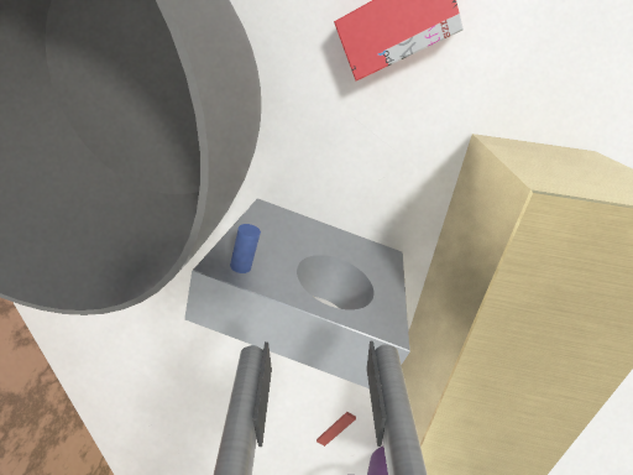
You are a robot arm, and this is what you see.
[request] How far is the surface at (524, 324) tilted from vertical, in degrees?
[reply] Around 90°
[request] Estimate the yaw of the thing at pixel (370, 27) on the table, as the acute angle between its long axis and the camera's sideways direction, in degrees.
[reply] Around 25°
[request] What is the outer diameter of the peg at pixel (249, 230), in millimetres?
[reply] Around 11 millimeters
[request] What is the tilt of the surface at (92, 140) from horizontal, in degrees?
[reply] Around 1°
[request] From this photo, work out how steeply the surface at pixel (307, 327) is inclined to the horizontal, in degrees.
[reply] Around 0°
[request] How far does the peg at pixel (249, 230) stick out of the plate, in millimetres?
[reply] Around 24 millimeters
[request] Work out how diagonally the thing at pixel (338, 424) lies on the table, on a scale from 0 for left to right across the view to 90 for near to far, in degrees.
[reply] Around 60°
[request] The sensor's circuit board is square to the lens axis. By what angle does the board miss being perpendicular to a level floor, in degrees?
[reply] Around 60°
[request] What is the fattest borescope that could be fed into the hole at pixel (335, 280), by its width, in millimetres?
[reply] Around 47 millimeters
